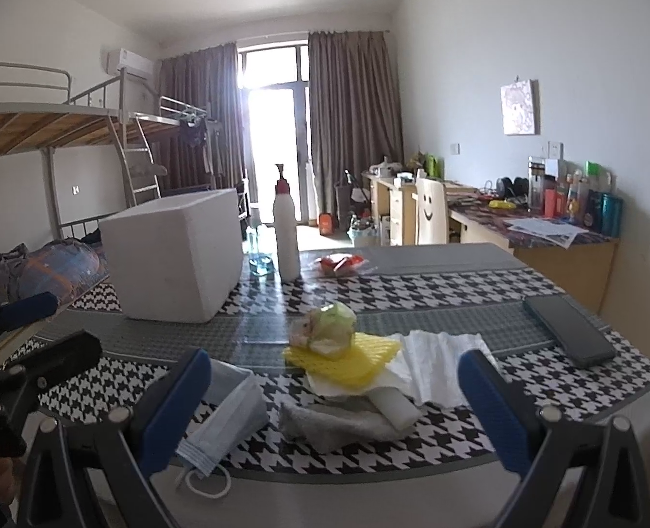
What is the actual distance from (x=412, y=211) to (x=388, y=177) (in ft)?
3.213

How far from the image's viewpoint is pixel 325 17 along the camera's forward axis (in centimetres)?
303.9

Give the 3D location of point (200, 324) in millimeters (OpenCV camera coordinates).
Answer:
(-174, 83, 383)

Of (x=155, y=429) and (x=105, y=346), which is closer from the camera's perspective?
(x=155, y=429)

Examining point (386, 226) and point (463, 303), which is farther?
point (386, 226)

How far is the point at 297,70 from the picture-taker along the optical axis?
11.369 feet

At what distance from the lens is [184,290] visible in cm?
36.5

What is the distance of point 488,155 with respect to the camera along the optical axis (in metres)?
1.619

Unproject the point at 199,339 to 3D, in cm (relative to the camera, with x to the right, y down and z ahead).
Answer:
(-16.0, 9.6, 34.7)

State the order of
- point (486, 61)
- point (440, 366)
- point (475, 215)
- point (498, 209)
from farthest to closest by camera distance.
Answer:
point (486, 61)
point (498, 209)
point (475, 215)
point (440, 366)

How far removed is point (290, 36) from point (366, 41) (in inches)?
40.69

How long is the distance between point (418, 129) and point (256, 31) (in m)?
2.637

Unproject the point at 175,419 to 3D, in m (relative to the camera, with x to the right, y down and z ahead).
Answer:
(-0.047, 0.048, 0.075)

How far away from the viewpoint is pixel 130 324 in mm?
380

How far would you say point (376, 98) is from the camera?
346.1cm

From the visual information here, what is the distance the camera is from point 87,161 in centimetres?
221.5

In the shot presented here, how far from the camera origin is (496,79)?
4.316 ft

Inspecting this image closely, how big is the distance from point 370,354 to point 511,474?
0.164 metres

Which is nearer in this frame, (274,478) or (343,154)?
(274,478)

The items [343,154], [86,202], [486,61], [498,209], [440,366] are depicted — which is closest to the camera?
[440,366]

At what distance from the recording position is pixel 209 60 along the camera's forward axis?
320.4 cm

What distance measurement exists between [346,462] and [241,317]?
0.861 feet

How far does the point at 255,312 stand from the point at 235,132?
149.11 inches
